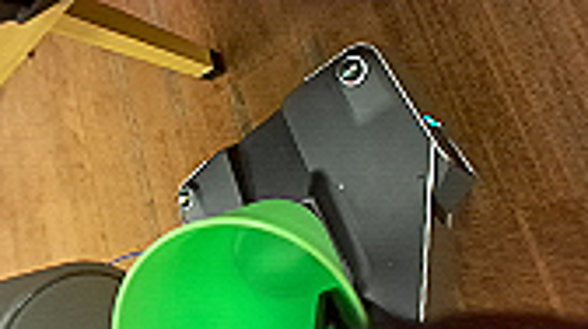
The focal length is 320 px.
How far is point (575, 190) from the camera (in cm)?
64.9
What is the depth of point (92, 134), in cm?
164.7
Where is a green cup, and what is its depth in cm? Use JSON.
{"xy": [243, 271], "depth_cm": 17.8}
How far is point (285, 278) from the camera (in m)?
0.18
